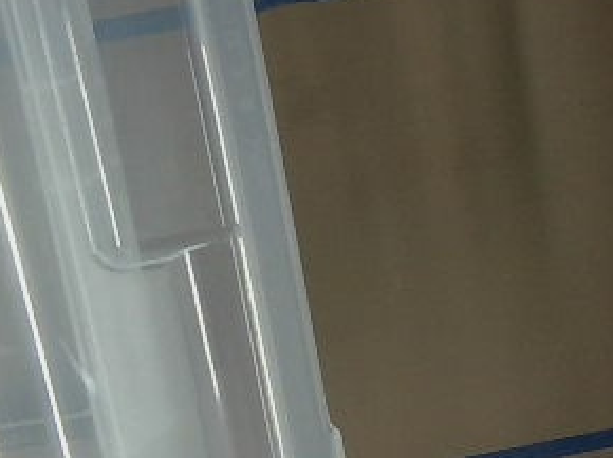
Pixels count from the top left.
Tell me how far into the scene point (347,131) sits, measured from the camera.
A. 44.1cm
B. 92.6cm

A

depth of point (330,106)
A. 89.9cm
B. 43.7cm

B

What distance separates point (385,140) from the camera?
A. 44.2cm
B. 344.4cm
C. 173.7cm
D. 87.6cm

A

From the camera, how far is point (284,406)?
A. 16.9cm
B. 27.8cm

B

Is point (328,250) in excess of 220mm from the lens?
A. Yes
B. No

A

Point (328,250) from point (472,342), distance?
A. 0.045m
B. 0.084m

B

